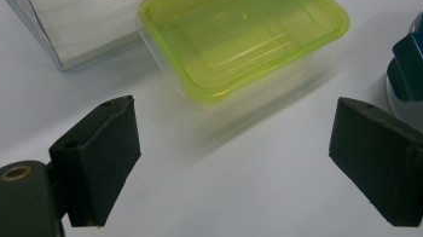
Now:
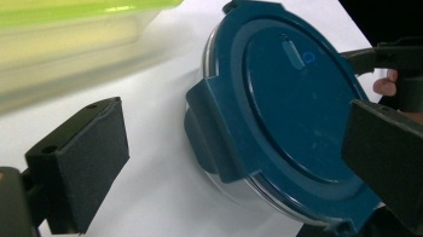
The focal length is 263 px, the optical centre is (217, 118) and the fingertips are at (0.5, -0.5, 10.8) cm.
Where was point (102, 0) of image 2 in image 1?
[285, 52]
